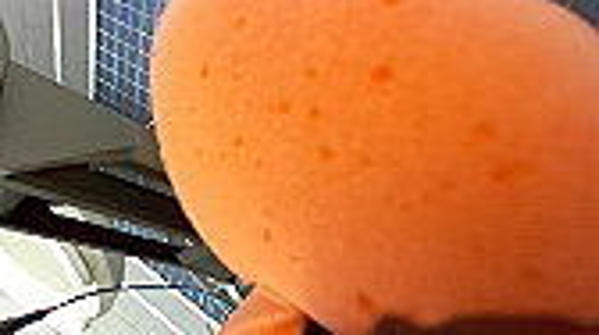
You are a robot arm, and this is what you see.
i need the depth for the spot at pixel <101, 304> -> 0.624 metres
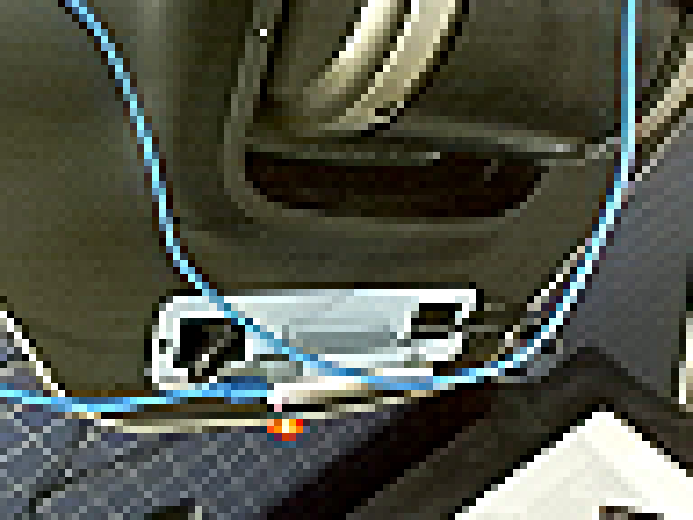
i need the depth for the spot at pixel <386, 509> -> 0.885 metres
